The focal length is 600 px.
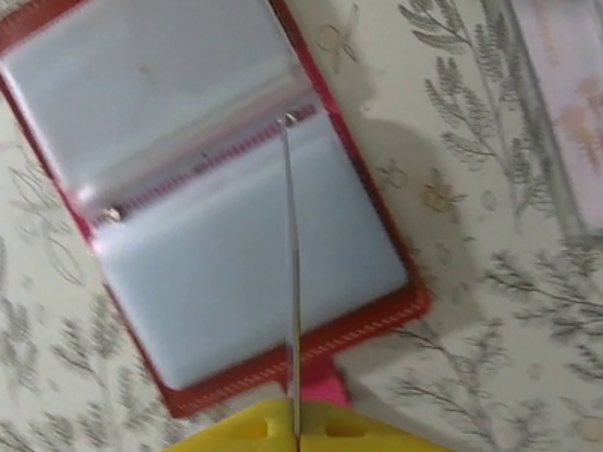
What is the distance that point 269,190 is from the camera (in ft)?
0.65

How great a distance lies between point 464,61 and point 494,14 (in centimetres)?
1.7

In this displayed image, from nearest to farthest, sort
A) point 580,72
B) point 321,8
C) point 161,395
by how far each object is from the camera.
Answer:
point 580,72
point 321,8
point 161,395

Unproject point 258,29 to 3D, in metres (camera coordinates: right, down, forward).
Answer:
(-0.014, -0.064, 0.189)

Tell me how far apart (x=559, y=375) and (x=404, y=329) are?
0.178ft

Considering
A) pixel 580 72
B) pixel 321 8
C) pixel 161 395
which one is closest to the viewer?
pixel 580 72

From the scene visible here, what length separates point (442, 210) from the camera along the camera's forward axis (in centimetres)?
20.0

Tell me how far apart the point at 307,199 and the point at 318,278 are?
2.7cm

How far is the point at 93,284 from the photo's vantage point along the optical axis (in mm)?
223

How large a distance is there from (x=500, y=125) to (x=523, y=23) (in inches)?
1.26

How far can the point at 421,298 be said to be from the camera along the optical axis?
20.0 cm

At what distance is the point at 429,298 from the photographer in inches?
7.99

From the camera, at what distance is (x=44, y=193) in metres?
0.22

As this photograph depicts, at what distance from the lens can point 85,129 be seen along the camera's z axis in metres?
0.20

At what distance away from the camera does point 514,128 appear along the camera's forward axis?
0.19 m

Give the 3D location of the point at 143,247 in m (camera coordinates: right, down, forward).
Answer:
(-0.055, 0.008, 0.206)

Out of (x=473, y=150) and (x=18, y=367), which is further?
(x=18, y=367)

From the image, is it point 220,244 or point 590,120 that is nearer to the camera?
point 590,120

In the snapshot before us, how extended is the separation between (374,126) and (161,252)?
0.278 feet

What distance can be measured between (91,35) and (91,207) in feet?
0.20

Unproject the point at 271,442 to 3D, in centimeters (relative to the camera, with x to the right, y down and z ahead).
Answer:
(-0.4, 2.8, 7.7)

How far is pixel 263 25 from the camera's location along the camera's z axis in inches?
7.43

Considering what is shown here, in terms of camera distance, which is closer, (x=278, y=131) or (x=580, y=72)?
(x=580, y=72)
